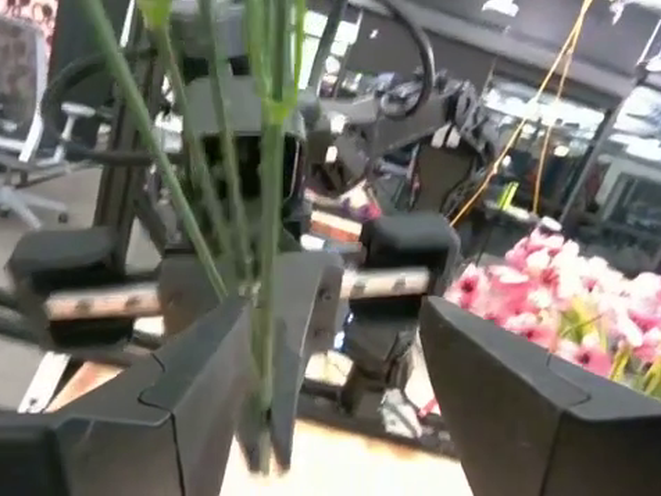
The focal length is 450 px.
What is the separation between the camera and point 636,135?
4.31 m

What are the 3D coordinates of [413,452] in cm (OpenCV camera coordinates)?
(10.9, 27.0, 60.7)

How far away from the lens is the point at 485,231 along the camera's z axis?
4.17 metres

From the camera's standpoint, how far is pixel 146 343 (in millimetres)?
561

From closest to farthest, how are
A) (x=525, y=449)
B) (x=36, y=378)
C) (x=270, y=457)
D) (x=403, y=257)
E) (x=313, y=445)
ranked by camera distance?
(x=525, y=449), (x=270, y=457), (x=403, y=257), (x=36, y=378), (x=313, y=445)

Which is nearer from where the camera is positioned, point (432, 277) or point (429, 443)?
point (432, 277)

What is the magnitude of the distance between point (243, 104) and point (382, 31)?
4.22 m

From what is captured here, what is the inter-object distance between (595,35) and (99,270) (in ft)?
16.61

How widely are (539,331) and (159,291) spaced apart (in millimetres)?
252

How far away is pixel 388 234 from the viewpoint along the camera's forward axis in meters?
0.20

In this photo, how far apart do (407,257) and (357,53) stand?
4169 millimetres

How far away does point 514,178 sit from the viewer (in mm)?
4488

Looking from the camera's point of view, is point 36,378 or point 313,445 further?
point 313,445

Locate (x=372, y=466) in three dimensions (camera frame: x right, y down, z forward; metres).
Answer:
(0.051, 0.266, 0.557)

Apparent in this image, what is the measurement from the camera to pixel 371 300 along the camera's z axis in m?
0.23

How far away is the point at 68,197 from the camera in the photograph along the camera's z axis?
9.467 ft

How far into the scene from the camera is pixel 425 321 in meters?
0.10

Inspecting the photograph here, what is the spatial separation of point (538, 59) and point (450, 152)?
14.518ft

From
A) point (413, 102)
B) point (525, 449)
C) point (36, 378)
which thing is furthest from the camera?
point (36, 378)

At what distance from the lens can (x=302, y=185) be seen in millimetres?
203

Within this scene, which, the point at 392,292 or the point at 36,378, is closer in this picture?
the point at 392,292

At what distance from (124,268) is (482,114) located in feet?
1.26

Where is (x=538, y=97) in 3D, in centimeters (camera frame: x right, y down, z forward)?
(192.9, -139.9, 429.3)
